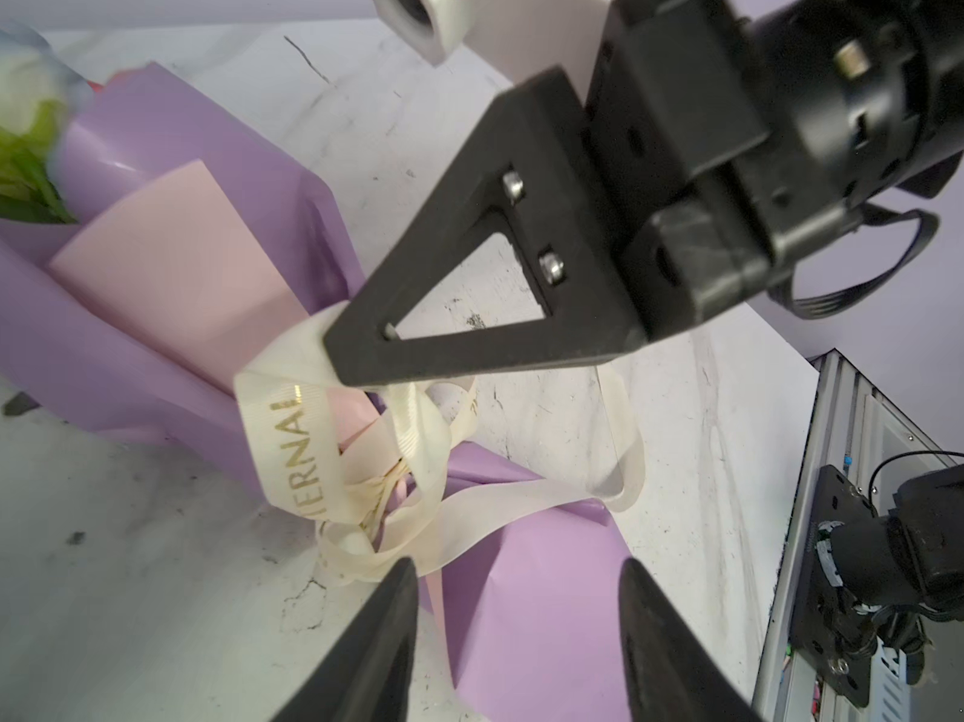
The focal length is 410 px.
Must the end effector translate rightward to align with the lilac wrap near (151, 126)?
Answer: no
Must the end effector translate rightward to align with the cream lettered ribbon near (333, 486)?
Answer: no
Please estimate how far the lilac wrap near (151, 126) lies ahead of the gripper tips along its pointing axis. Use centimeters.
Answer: 12.1
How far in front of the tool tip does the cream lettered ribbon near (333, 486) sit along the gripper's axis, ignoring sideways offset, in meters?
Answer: 0.053
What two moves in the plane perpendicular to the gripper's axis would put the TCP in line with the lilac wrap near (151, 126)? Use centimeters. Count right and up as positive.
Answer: (-14.3, 9.0)
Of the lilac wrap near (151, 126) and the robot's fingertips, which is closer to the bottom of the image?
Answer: the robot's fingertips
